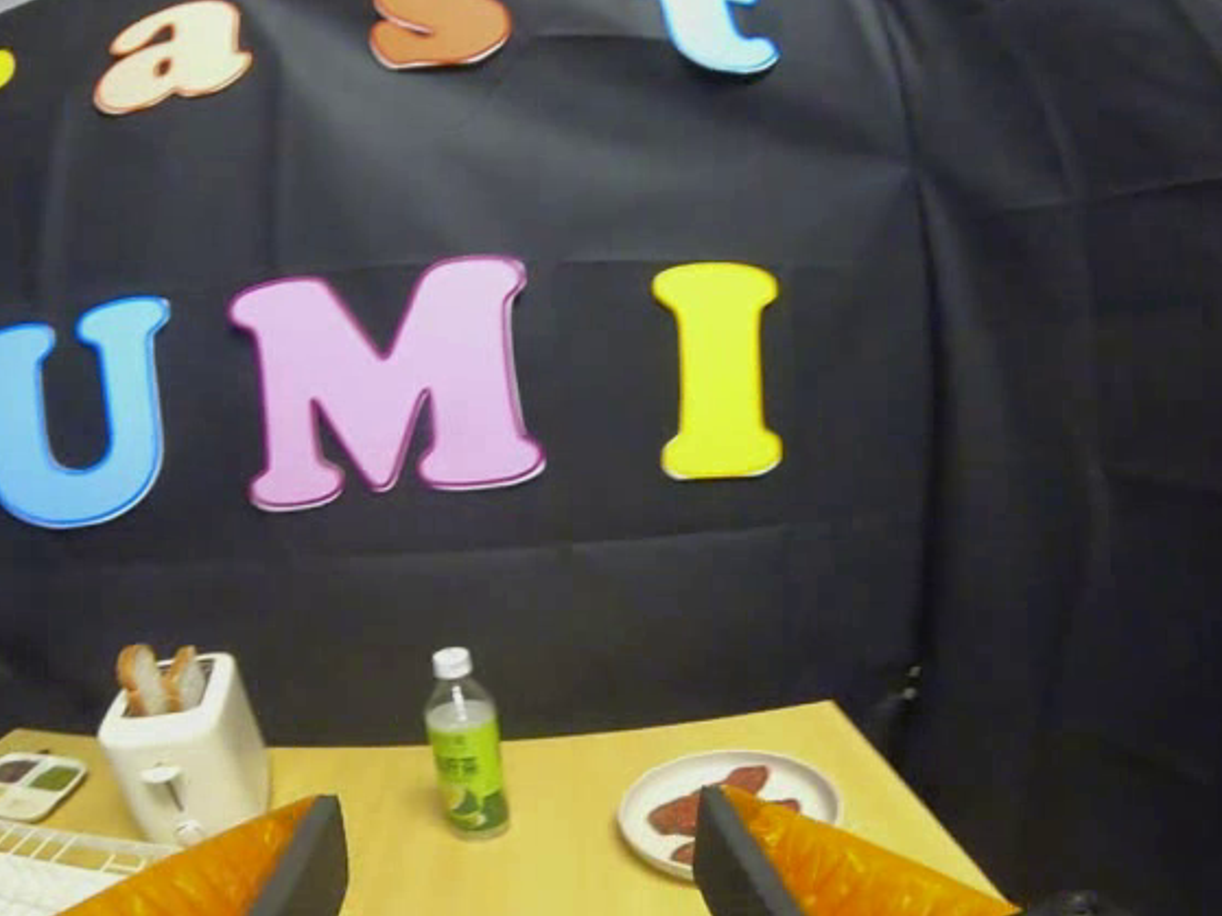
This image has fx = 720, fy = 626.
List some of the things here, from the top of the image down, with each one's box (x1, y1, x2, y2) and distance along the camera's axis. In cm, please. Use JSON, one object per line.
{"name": "yellow letter", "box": [94, 0, 251, 116], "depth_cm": 70.7}
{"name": "pink letter", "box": [227, 256, 544, 512], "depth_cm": 80.9}
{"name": "yellow letter", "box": [651, 262, 783, 479], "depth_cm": 83.5}
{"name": "green bottle", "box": [424, 647, 509, 837], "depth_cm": 57.8}
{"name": "white toaster", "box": [96, 651, 269, 846], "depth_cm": 55.2}
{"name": "white round plate", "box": [619, 748, 842, 881], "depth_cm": 63.0}

